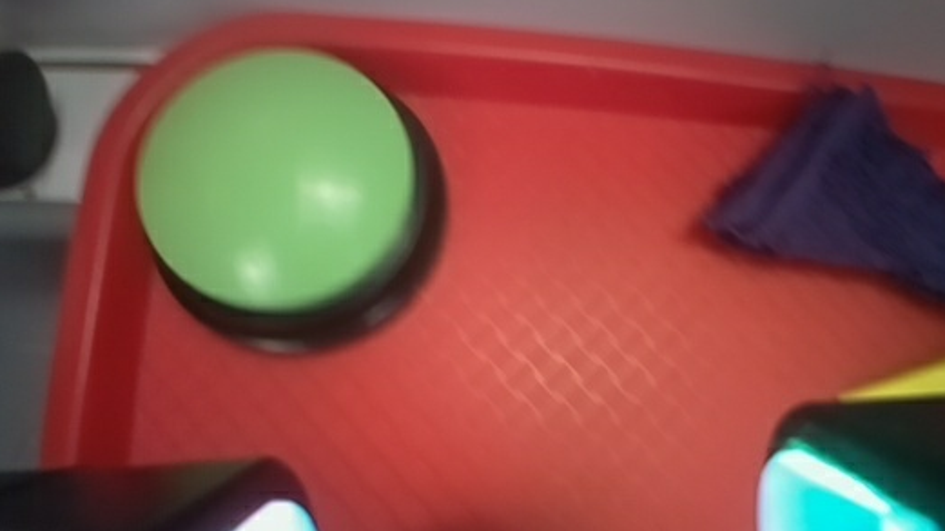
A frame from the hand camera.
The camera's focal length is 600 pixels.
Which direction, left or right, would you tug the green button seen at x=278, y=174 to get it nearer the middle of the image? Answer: right
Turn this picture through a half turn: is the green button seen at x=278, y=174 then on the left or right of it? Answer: right
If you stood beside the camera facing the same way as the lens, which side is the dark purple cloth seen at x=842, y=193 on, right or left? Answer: right
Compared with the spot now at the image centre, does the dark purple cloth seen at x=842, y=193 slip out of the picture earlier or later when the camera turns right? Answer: later
